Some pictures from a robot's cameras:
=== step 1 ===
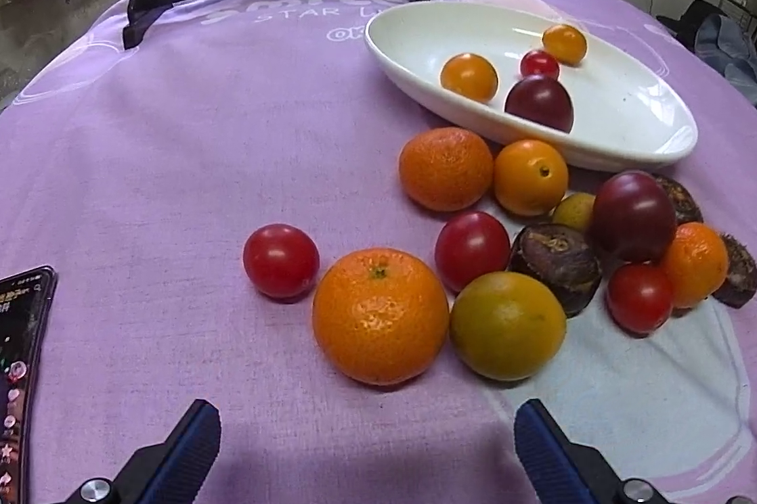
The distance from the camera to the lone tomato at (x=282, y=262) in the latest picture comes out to 0.151 m.
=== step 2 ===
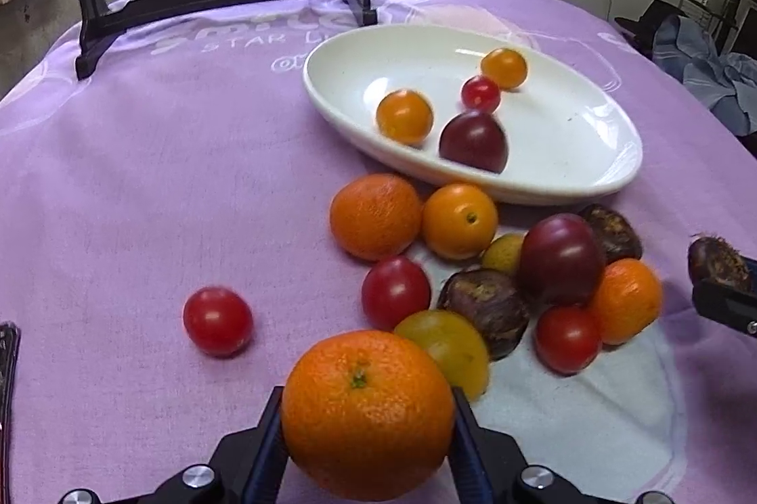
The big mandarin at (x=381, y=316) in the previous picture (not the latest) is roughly 0.043 m across.
